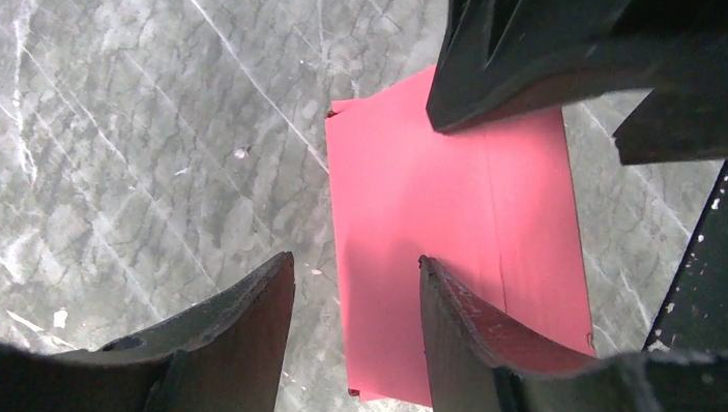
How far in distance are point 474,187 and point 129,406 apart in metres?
0.116

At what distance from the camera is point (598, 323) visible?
22.0 cm

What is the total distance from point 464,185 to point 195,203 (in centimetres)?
13.4

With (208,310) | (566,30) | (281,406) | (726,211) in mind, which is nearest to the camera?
(566,30)

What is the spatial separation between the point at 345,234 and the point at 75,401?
0.459ft

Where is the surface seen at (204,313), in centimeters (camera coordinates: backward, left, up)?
(-9.5, 3.4, -2.3)

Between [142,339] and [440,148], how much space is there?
106mm

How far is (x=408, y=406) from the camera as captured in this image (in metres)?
0.210

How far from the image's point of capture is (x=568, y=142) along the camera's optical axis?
23.2 centimetres

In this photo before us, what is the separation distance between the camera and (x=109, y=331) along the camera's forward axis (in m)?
0.207

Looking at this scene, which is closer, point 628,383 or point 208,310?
point 628,383

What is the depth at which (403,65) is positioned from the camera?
0.232 m

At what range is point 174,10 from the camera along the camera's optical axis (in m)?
0.229

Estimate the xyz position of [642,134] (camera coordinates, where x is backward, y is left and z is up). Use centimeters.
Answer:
(-15.3, -9.7, 2.5)

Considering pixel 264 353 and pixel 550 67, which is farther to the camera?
pixel 264 353

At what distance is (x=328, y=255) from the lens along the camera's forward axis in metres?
0.217

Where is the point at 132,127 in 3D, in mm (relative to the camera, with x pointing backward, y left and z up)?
(-220, 113, 38)

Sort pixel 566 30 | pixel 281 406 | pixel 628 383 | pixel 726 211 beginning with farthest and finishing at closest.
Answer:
pixel 726 211 > pixel 281 406 > pixel 566 30 > pixel 628 383

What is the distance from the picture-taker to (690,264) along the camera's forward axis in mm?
226

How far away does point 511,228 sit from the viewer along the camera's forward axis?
14.2 cm

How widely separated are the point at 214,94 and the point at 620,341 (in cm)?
23.8

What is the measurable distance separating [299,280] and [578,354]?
6.25 inches
